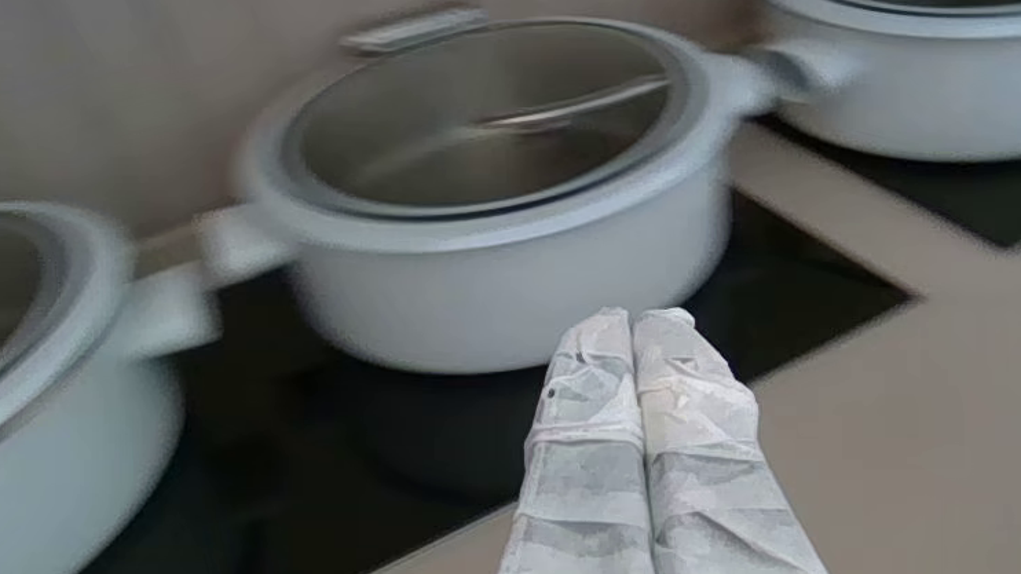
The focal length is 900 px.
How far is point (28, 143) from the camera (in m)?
0.707
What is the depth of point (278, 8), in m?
0.732
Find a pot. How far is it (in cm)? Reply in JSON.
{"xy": [979, 13], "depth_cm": 63.5}
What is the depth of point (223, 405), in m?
0.603
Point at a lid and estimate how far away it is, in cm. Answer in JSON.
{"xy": [520, 109], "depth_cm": 75.7}
